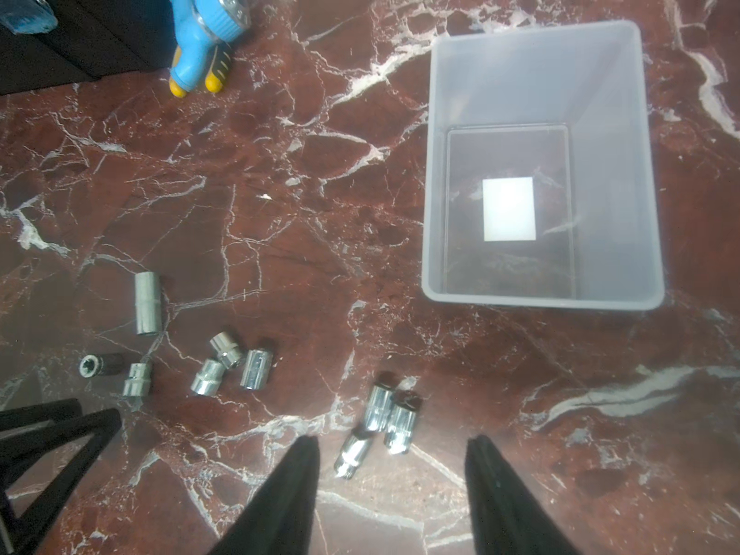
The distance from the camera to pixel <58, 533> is 263 mm.
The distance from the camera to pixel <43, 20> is 261 mm.
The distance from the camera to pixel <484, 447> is 83 mm.
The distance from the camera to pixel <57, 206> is 326 mm.
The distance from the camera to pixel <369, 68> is 273 mm.
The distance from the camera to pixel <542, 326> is 207 mm.
